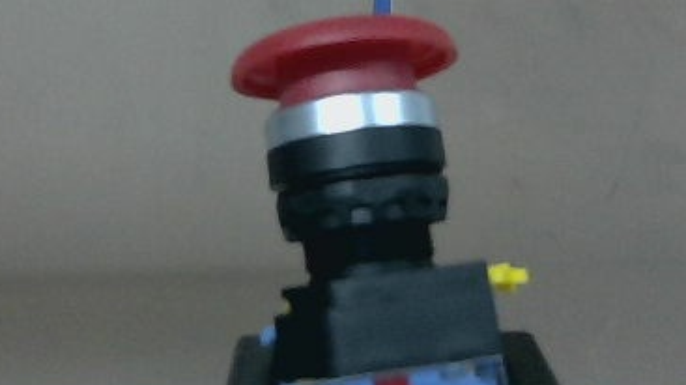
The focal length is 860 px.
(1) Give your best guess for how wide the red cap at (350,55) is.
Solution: 1.4 centimeters.
